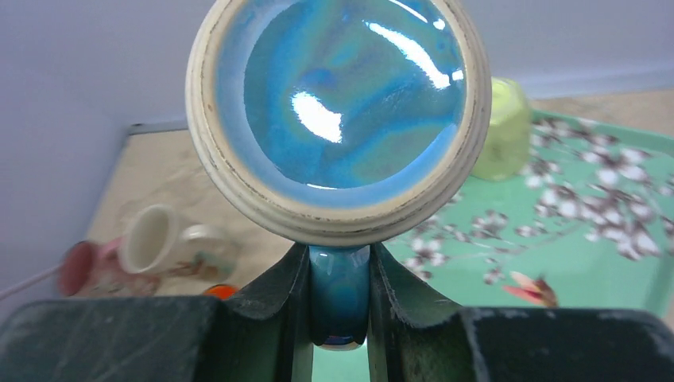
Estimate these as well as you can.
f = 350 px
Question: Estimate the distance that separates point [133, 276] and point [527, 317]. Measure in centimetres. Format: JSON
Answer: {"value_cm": 63.8}

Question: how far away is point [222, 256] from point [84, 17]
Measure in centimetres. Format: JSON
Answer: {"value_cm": 42.2}

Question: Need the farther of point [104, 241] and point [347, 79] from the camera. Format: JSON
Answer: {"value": "point [104, 241]"}

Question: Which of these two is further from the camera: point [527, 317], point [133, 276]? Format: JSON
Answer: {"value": "point [133, 276]"}

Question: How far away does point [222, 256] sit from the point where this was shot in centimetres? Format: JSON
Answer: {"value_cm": 50.5}

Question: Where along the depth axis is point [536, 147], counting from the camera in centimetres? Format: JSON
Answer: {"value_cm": 42.3}

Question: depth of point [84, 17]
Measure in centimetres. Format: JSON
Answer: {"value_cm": 52.2}

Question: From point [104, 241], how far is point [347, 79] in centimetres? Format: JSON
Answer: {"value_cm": 80.0}

